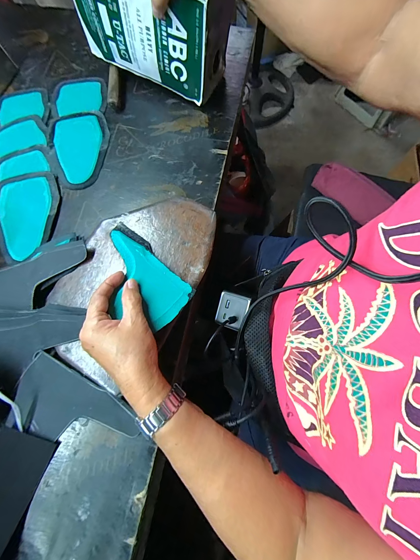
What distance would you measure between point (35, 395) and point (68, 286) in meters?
0.137

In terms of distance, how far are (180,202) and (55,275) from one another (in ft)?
0.669

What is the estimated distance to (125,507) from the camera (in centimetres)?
27.6

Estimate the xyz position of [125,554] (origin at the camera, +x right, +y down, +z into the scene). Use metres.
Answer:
(-0.089, 0.287, 0.263)

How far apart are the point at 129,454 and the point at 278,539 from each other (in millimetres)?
171

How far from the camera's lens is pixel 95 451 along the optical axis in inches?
11.41

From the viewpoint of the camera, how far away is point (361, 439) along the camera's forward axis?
0.526 feet

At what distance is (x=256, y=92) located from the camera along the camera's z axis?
4.185 feet

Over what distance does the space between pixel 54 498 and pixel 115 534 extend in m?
0.078

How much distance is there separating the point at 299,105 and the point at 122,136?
1.329 m

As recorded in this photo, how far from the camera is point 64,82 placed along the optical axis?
445 millimetres

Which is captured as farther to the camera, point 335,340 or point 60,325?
point 60,325

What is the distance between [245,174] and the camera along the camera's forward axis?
2.277 ft

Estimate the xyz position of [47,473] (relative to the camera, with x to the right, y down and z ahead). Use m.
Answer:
(-0.189, 0.223, 0.287)

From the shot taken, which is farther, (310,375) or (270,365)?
(270,365)

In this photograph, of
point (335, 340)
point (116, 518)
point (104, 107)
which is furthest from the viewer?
point (104, 107)

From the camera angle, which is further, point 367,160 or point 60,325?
point 367,160

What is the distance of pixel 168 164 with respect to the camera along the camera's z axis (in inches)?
15.47

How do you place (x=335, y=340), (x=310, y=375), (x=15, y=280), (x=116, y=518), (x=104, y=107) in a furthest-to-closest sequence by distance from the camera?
(x=104, y=107), (x=15, y=280), (x=116, y=518), (x=310, y=375), (x=335, y=340)

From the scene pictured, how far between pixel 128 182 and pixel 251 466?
415mm

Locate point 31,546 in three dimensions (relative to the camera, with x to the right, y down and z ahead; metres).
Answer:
(-0.191, 0.283, 0.267)

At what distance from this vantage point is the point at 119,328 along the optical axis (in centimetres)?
24.8

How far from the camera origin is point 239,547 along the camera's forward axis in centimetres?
22.0
